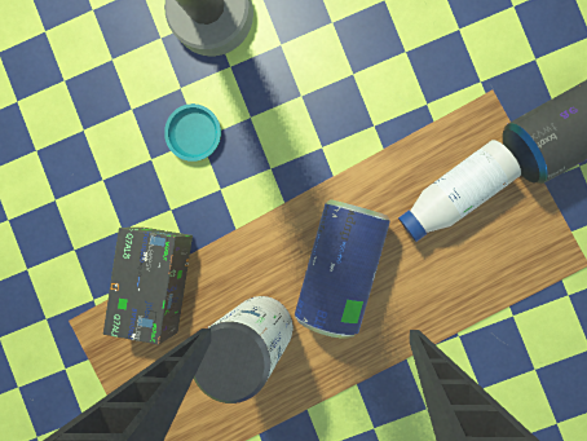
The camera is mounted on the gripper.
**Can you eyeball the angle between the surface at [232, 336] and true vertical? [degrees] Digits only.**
90

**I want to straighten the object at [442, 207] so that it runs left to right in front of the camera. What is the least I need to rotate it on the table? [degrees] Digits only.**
36

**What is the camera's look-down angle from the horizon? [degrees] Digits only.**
81

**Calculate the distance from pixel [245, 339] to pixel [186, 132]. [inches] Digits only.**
10

